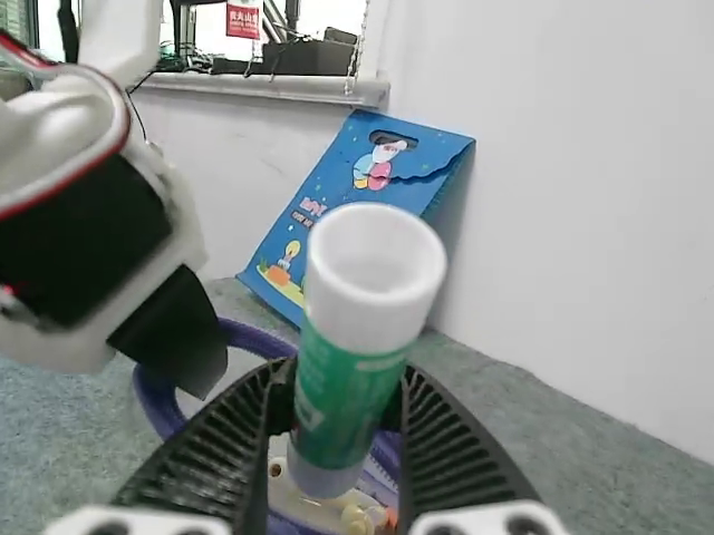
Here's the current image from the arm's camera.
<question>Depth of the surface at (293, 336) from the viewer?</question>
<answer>The depth is 52.0 cm.</answer>
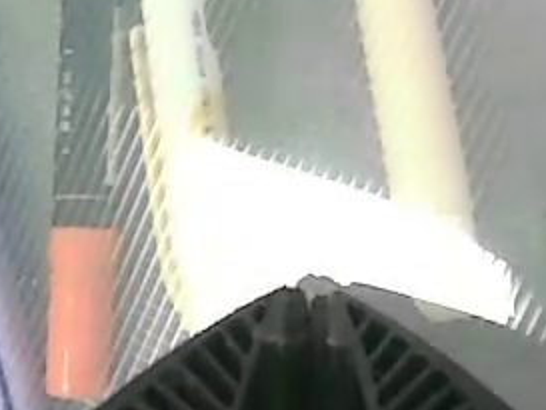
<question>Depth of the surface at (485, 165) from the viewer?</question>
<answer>The depth is 14.4 cm.</answer>
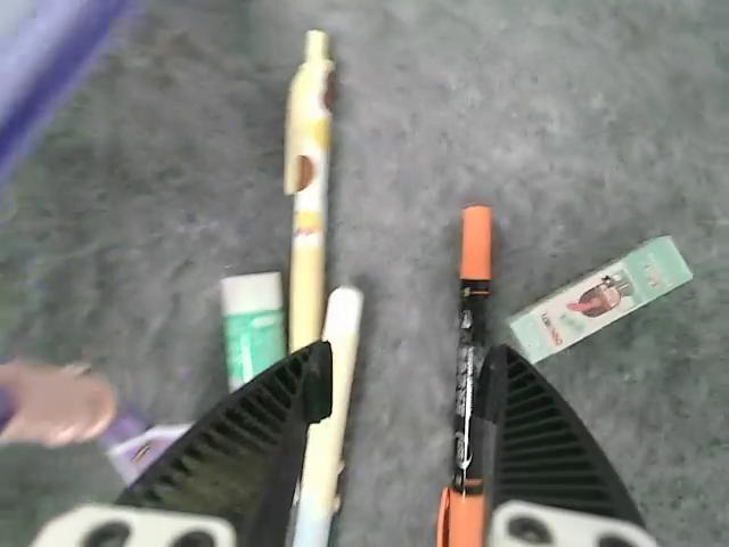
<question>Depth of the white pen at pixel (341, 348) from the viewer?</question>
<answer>The depth is 18.4 cm.</answer>
